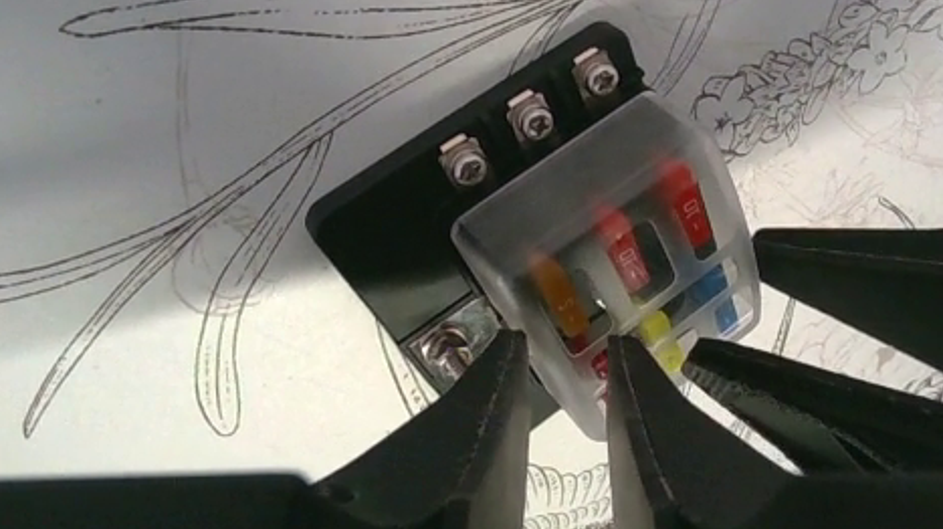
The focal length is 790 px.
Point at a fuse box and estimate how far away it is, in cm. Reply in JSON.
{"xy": [564, 210], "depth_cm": 14.4}
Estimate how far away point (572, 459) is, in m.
0.22
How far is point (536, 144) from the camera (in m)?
0.15
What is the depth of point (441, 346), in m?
0.17
